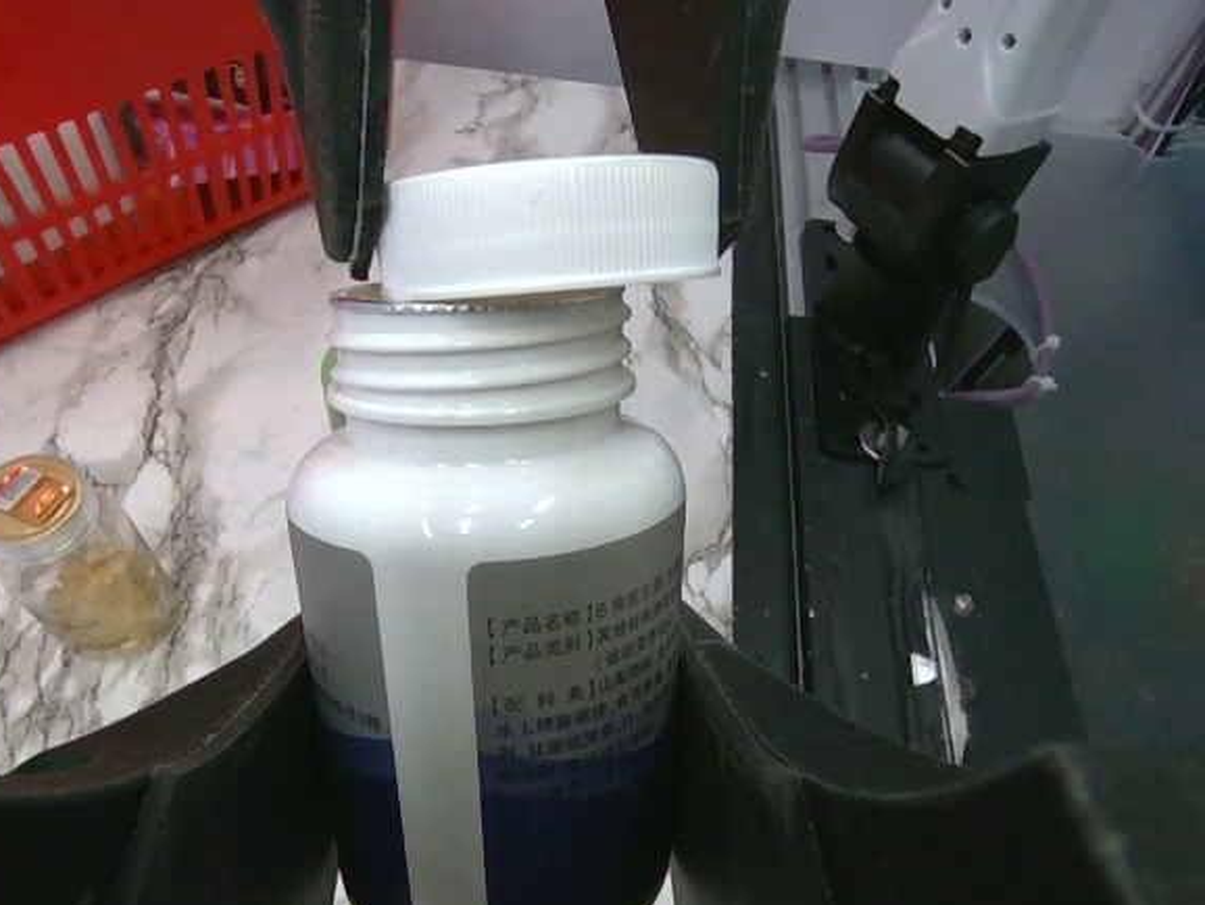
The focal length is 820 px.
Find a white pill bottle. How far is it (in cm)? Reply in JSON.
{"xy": [488, 522], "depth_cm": 8.3}
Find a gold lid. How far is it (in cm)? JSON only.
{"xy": [26, 499], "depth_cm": 28.8}
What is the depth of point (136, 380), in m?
0.44
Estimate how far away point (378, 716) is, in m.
0.09
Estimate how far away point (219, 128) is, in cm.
45.3
